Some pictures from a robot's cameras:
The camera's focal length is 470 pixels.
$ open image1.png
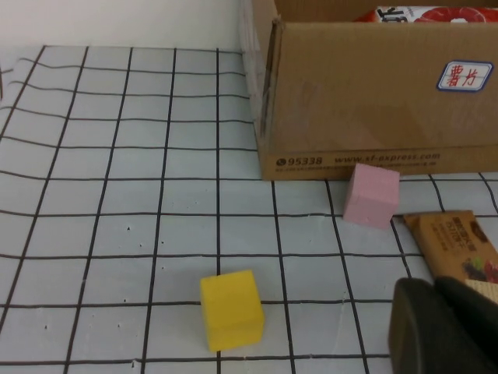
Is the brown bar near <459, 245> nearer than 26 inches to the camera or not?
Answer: Yes
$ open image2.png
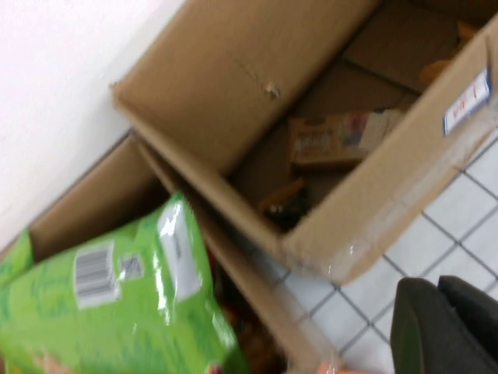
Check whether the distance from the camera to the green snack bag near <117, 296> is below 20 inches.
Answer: Yes
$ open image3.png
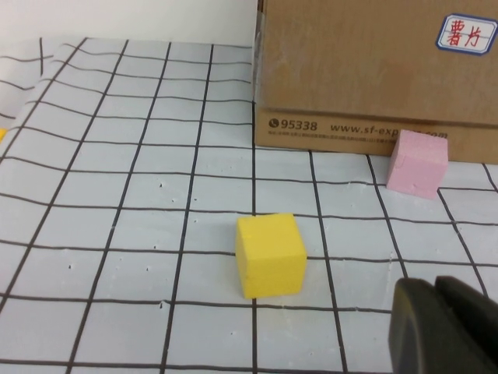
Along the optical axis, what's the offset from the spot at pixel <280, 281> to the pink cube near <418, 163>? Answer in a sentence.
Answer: Seen from the camera, the pink cube near <418, 163> lies further off than the spot at pixel <280, 281> by about 2.8 inches.
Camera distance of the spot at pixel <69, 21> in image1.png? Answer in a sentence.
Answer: The camera is separated from the spot at pixel <69, 21> in image1.png by 21.8 inches.
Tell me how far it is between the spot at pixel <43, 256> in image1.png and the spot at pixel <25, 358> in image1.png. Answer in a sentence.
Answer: A string stretched from the spot at pixel <43, 256> in image1.png to the spot at pixel <25, 358> in image1.png would measure 3.2 inches.
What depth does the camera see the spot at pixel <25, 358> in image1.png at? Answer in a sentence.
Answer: The camera is separated from the spot at pixel <25, 358> in image1.png by 12.6 inches.
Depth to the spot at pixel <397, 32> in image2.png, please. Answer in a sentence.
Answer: The spot at pixel <397, 32> in image2.png is at a depth of 19.3 inches.
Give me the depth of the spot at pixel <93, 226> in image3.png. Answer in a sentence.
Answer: The camera is separated from the spot at pixel <93, 226> in image3.png by 13.5 inches.
